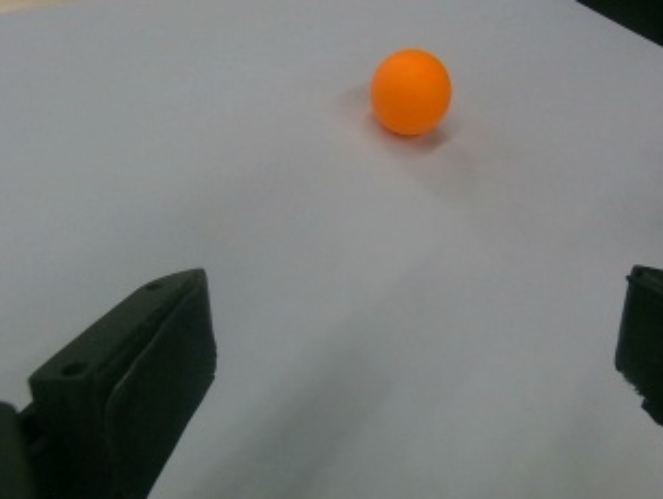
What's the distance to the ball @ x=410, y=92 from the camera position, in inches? 8.5 inches
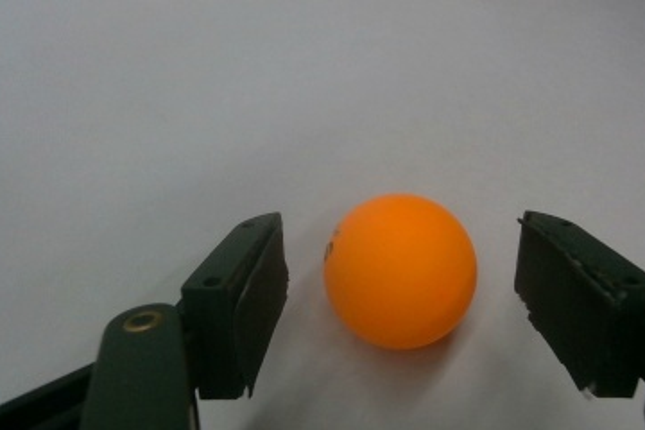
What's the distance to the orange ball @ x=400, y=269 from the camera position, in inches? 3.4 inches
